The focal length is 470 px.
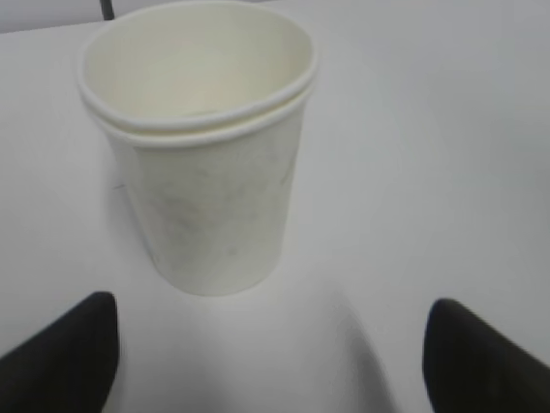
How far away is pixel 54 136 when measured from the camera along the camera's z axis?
9.53 inches

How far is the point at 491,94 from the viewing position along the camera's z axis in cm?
27.5

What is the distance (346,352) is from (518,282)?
0.072 meters

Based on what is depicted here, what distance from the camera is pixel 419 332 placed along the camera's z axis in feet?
0.537

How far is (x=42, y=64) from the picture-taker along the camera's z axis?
0.972 feet

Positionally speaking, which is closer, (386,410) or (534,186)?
(386,410)

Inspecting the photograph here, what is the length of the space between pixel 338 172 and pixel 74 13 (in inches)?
9.68

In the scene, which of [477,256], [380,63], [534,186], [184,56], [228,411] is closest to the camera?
[228,411]

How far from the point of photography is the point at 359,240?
193 mm

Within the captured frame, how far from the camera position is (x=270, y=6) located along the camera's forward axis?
0.367m

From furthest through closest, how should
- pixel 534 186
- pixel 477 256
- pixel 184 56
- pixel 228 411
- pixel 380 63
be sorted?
pixel 380 63, pixel 534 186, pixel 477 256, pixel 184 56, pixel 228 411

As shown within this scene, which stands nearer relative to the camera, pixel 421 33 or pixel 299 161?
pixel 299 161

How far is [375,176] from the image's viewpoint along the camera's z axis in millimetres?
222

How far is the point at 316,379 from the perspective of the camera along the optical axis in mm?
151

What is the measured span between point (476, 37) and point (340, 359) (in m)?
0.266

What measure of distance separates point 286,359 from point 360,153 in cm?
11.6

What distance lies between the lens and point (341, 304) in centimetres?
17.1

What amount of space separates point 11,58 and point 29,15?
0.054m

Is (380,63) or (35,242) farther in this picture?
(380,63)

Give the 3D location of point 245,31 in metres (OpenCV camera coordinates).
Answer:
(-0.010, -0.060, 0.162)

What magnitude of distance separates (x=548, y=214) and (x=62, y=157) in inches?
8.71

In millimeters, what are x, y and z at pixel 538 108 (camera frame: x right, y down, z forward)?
(145, -54, 266)

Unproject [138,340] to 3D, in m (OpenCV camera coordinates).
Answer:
(-0.045, 0.044, 0.159)
